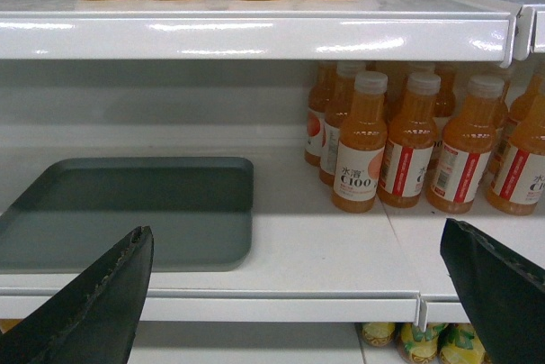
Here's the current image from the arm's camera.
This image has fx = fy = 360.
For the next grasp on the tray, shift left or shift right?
left
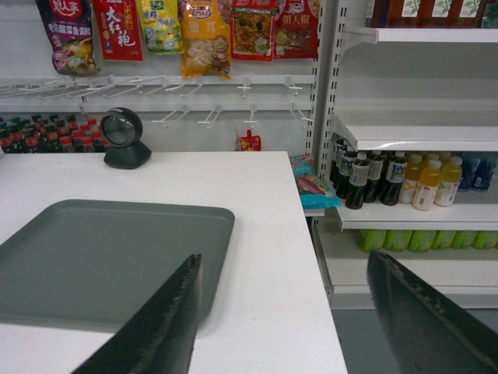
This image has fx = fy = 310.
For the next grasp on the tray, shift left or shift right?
left
